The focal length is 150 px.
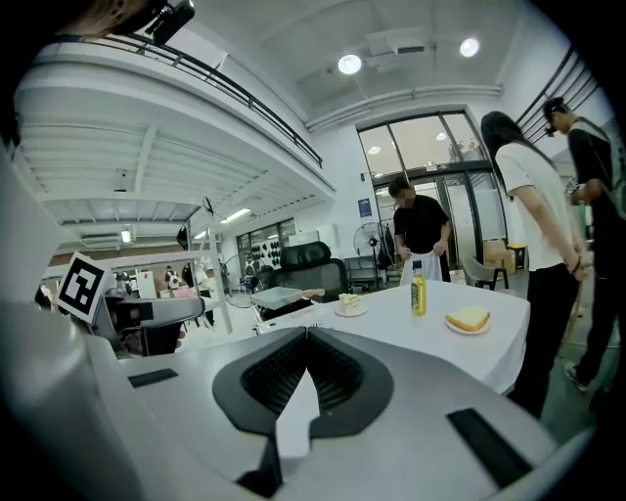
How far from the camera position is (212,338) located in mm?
1103

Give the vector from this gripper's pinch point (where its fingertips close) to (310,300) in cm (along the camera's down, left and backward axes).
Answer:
(13.7, -0.9, -47.8)

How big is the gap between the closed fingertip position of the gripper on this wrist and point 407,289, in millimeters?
850

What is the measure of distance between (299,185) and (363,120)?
280.5cm

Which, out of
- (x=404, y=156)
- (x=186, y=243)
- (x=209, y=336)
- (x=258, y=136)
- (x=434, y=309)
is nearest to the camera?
(x=434, y=309)

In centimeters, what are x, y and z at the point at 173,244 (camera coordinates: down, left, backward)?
(-34.5, 469.0, -401.9)

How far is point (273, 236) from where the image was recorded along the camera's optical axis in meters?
4.92

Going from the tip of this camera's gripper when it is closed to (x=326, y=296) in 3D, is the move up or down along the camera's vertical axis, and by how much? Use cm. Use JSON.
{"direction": "down", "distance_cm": 21.2}

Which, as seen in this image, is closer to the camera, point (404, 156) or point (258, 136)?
point (258, 136)

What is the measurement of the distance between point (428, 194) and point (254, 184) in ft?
12.87

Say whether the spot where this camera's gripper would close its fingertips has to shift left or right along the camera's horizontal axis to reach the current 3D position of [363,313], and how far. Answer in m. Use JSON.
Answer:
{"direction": "right", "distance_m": 0.229}

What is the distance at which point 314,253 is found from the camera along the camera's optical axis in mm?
998

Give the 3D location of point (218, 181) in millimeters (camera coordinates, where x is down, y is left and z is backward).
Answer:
(-1333, 1675, -2303)

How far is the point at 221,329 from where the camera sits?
1.28 meters

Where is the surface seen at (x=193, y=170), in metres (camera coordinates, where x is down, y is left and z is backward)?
(-1.309, 1.831, -1.779)

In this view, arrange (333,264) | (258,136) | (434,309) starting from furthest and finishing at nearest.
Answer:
(258,136) → (333,264) → (434,309)

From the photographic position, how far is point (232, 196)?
2.90 m

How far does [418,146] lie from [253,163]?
13.156 feet

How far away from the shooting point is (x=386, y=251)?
3022 mm

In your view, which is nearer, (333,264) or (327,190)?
(333,264)

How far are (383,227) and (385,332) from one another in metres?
3.11

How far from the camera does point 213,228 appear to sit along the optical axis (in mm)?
1086

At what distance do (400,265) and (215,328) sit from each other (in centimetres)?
342.2

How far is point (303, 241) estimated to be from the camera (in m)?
3.87

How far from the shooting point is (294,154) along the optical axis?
2.08 metres

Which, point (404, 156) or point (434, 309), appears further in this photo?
point (404, 156)

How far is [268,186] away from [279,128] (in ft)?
3.90
